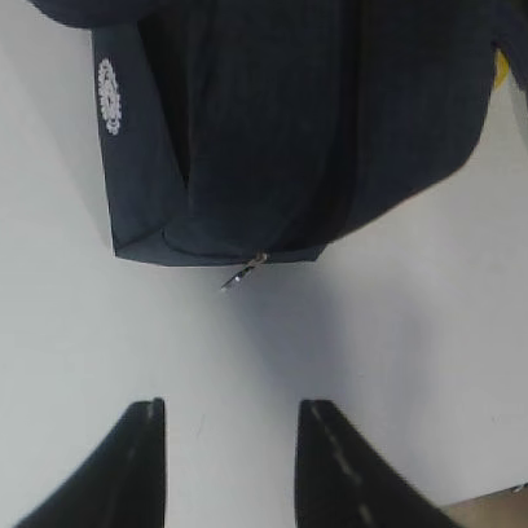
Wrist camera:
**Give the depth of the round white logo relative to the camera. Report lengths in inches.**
12.1 inches.

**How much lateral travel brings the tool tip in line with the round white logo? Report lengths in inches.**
2.3 inches left.

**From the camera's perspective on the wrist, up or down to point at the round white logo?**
Up.

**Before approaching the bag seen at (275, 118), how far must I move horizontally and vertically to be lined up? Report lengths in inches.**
0.5 inches right; 2.0 inches up.

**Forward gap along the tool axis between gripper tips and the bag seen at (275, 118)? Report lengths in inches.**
4.2 inches.

